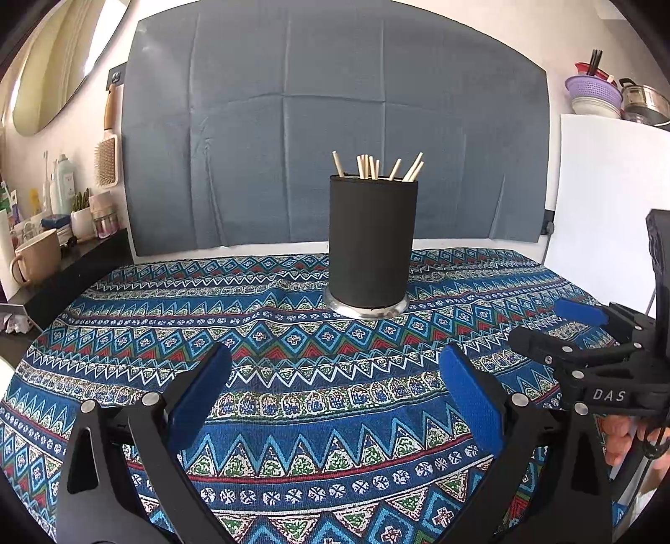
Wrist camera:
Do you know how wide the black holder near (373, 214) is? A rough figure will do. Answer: Something like 99 millimeters.
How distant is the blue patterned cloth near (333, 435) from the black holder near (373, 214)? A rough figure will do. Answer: It's about 214 millimeters.
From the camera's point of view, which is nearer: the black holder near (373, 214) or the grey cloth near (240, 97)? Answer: The black holder is closest.
